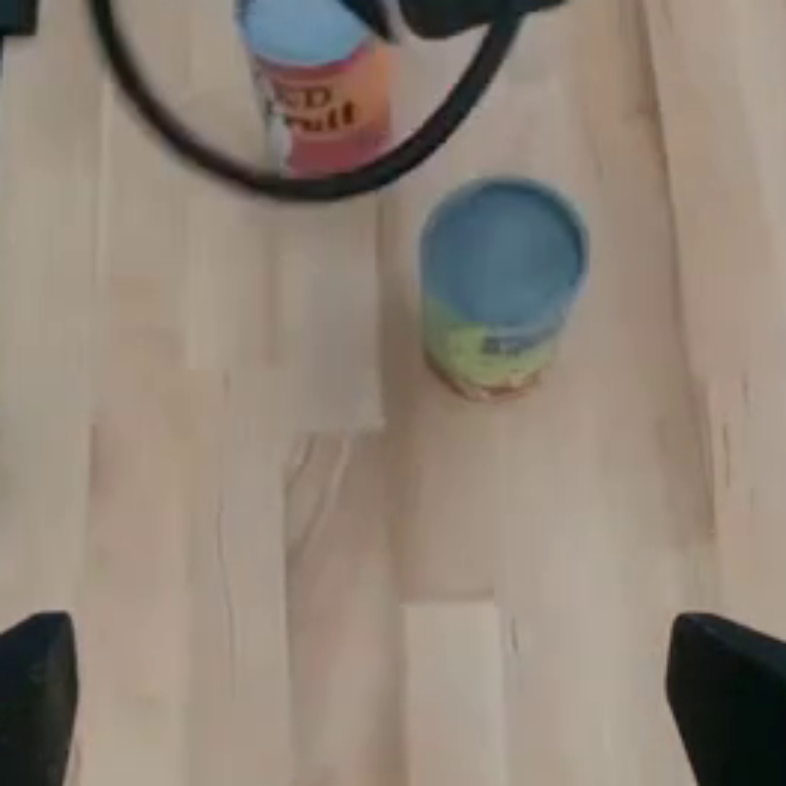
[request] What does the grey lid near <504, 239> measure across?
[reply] approximately 2.4 inches
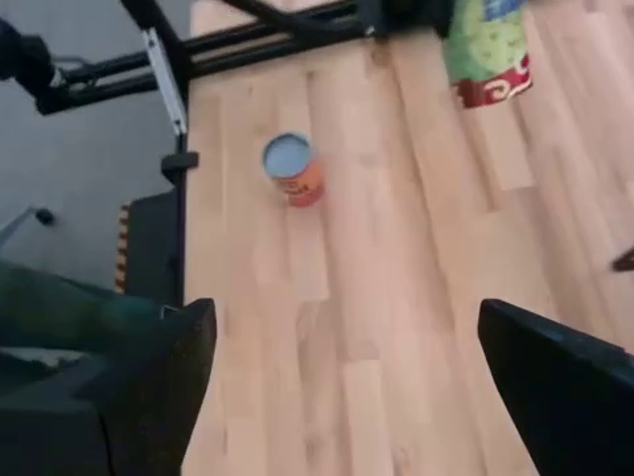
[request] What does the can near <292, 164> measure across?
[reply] approximately 2.2 inches
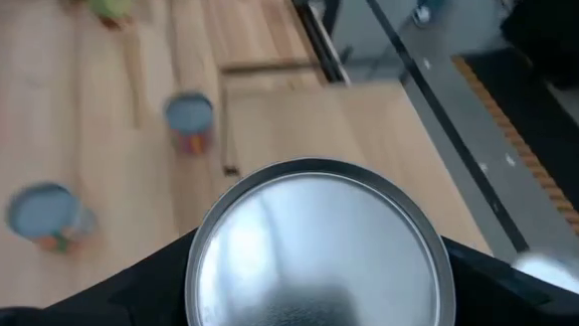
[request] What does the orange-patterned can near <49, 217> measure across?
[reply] approximately 3.1 inches
